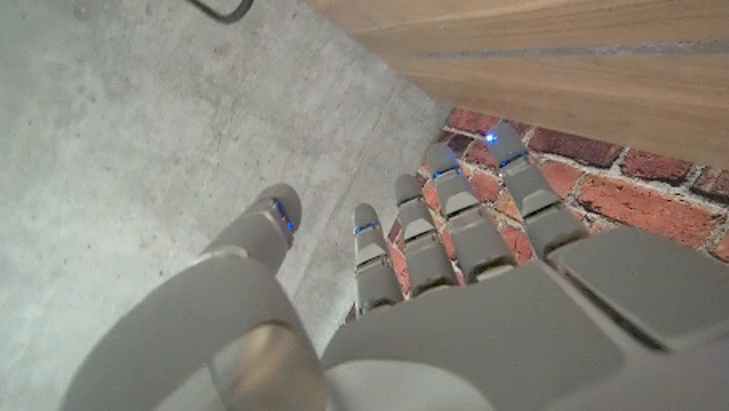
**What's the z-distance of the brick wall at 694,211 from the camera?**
Approx. 468 mm.

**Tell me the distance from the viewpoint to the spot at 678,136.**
Approx. 441 mm.

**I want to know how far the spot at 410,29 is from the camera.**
Approx. 619 mm.

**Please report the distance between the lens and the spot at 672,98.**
Approx. 376 mm.

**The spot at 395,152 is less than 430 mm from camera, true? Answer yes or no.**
No.

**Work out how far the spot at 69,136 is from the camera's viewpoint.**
Approx. 776 mm.

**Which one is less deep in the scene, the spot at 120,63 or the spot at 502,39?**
The spot at 502,39.

